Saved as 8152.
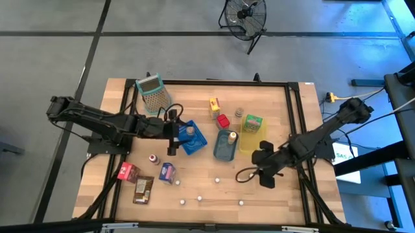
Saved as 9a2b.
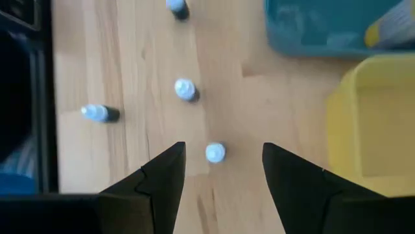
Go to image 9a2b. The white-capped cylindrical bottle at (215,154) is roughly 1.9 centimeters across.
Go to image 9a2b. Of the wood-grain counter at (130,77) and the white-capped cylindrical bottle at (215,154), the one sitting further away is the wood-grain counter.
